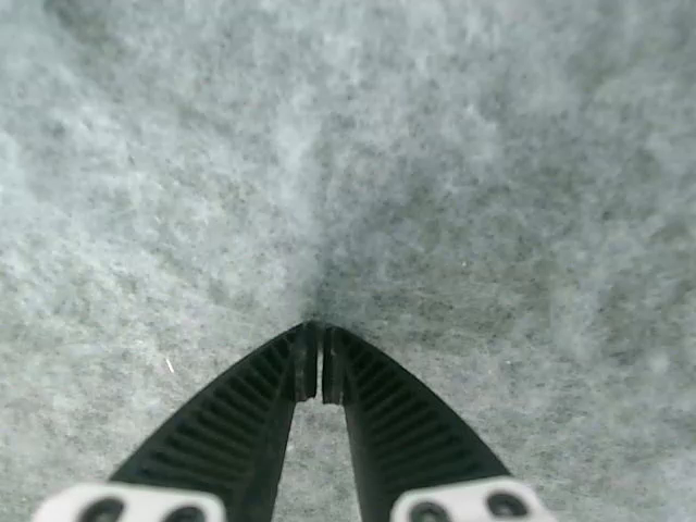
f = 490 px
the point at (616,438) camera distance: 5.2 in.
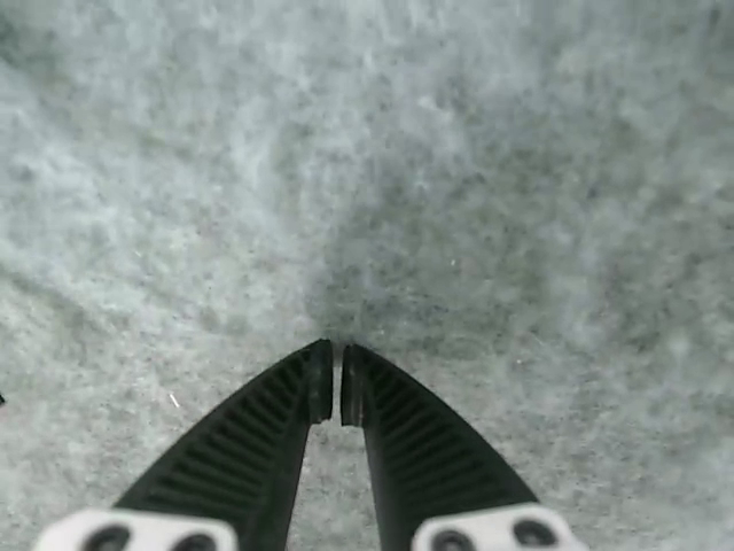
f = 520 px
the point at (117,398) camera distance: 5.3 in.
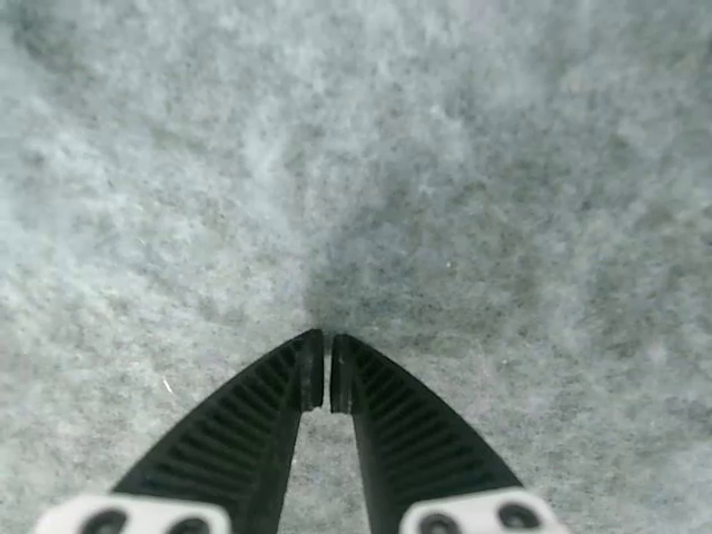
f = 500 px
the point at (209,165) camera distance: 4.0 in.
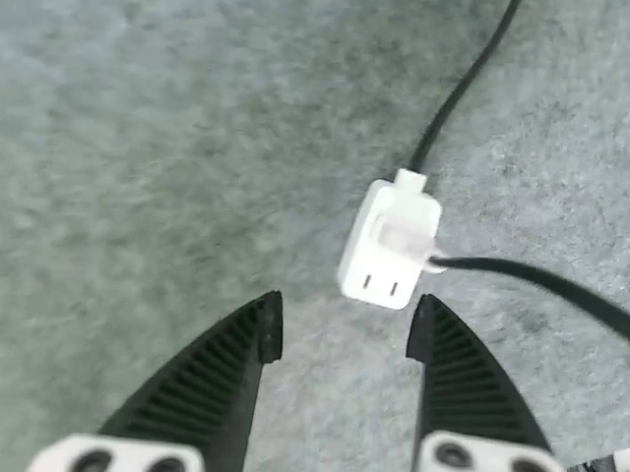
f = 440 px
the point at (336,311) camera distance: 8.0 in.
